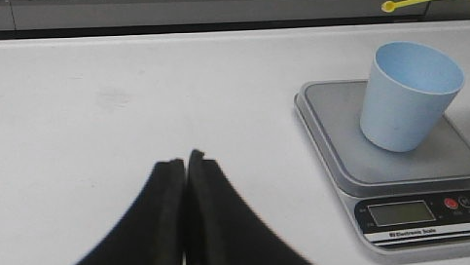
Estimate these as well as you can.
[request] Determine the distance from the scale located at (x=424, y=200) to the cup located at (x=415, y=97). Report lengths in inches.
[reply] 3.9 inches
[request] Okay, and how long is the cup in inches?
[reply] 4.0 inches
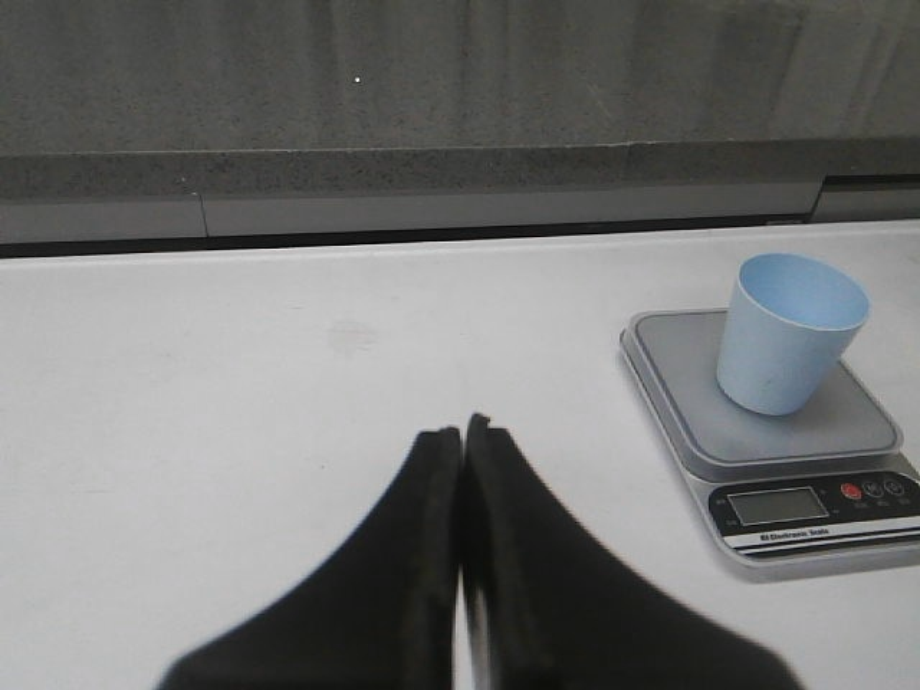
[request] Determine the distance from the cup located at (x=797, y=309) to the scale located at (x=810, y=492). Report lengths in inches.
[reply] 4.4 inches
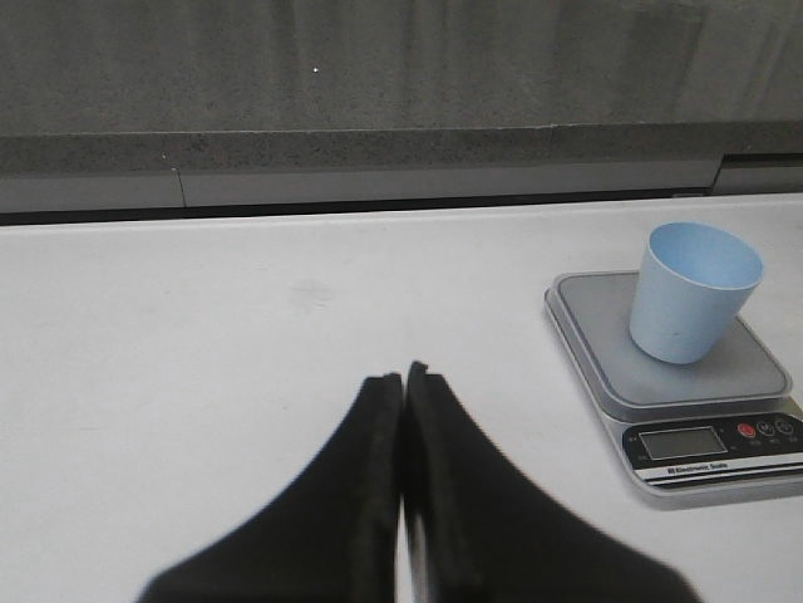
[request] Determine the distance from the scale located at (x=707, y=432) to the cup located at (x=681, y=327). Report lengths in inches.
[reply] 2.9 inches
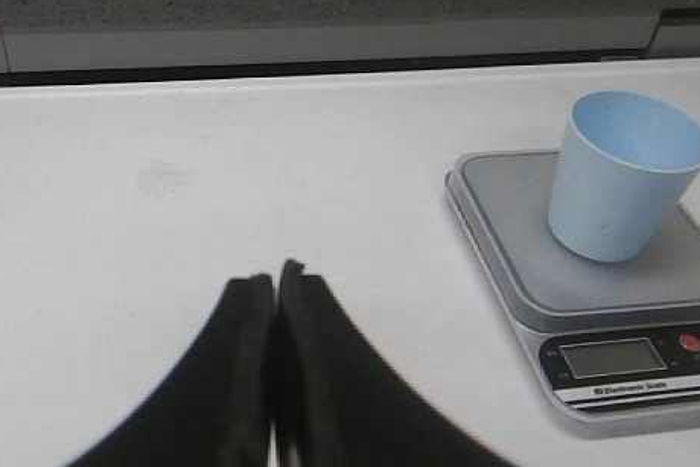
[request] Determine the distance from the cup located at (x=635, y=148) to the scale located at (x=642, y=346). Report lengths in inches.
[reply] 4.5 inches
